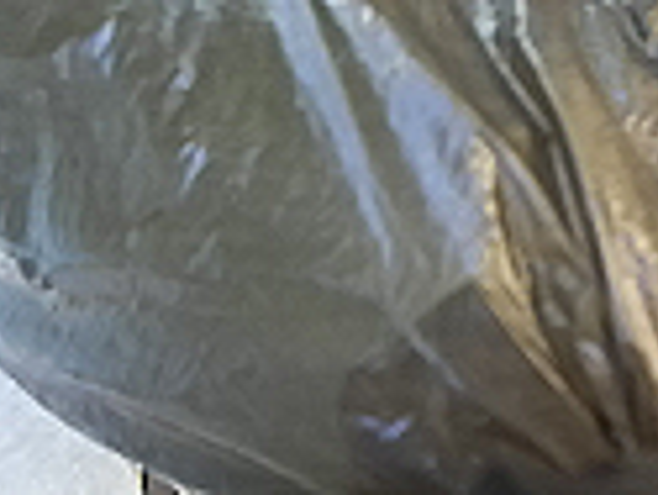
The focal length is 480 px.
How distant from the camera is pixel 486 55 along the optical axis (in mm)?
124

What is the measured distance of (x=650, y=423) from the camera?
0.109m

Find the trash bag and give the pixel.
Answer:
[207, 265]

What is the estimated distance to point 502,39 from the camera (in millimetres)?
123

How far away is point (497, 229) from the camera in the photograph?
0.114 m

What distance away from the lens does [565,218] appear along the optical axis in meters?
0.114

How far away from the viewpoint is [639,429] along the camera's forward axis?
110mm

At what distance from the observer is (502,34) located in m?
0.123

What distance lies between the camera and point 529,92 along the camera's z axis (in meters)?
0.120
